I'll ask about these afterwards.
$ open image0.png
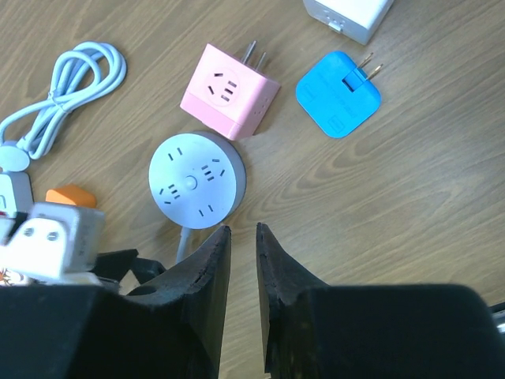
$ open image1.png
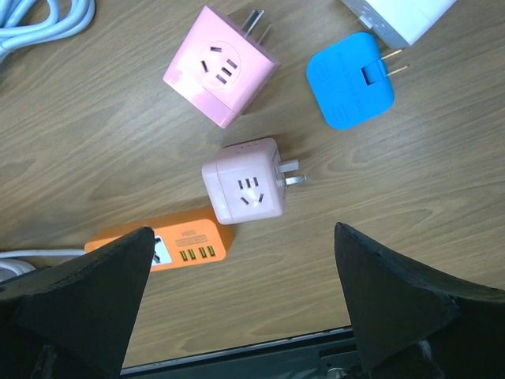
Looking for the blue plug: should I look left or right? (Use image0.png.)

right

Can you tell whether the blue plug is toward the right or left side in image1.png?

right

